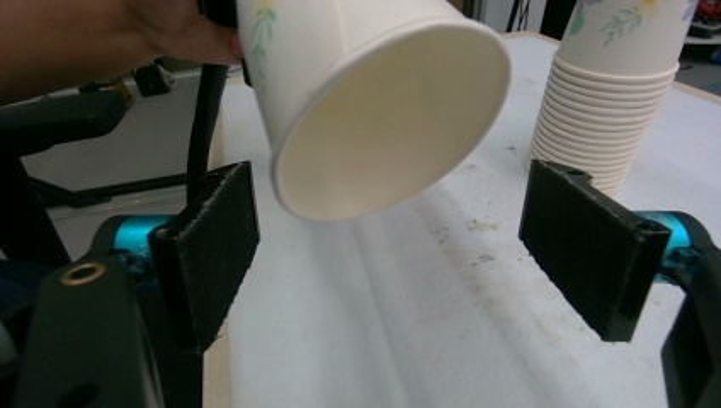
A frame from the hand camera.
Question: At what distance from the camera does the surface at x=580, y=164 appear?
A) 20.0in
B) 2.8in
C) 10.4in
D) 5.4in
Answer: C)

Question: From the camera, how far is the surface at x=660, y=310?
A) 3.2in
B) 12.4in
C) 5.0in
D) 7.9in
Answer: D)

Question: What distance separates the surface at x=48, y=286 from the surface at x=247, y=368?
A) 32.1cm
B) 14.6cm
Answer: B)

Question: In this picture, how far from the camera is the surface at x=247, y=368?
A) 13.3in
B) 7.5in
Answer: B)

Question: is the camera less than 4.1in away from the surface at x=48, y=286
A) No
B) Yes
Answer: B)

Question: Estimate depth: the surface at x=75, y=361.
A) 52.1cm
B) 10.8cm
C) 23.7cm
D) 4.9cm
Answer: D)

